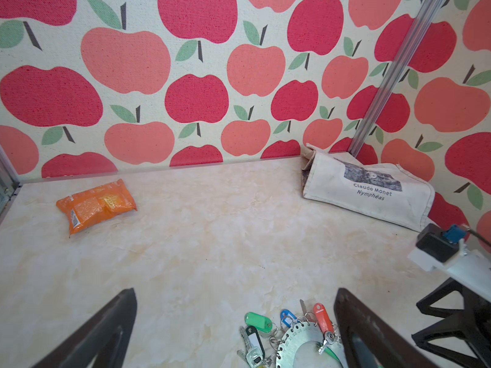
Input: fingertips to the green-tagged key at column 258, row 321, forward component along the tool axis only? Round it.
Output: 16 cm
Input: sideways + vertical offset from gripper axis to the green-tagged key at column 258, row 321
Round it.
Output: right: 5 cm, down: 28 cm
